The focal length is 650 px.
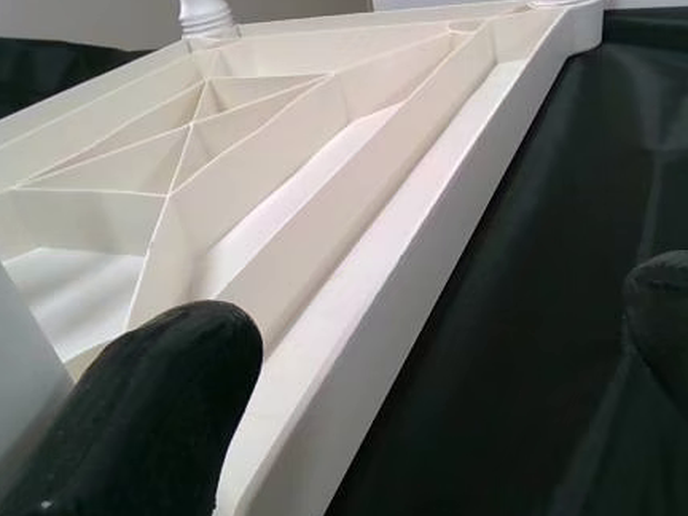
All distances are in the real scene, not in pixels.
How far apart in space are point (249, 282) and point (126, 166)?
0.594 ft

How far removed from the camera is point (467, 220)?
25.2 centimetres

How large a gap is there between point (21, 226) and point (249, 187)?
10.4 centimetres

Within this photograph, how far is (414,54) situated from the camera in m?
0.422

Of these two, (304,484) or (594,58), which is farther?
(594,58)

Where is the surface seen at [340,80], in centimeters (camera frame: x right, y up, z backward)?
(-0.2, 11.5, -41.9)

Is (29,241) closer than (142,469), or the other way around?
(142,469)

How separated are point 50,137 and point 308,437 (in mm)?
320

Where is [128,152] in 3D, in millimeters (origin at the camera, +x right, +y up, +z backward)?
(-113, 56, -348)

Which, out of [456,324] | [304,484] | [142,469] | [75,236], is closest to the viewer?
[142,469]

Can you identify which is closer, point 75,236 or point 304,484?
point 304,484

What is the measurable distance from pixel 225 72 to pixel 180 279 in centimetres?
35.8

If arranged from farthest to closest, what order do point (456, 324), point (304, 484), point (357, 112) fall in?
point (357, 112) > point (456, 324) > point (304, 484)

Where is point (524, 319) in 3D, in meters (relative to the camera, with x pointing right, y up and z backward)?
(0.061, -0.021, -0.216)

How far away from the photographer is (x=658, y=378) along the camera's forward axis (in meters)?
0.094

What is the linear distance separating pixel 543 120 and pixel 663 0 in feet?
0.572

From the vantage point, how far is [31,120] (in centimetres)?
40.4

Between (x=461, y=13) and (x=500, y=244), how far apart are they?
0.259 meters

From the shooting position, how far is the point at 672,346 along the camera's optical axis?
0.284ft

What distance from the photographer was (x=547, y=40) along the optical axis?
0.392 meters

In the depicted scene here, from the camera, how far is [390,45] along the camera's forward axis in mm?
464

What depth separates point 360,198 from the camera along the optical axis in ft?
0.812

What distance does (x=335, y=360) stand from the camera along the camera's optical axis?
0.158m
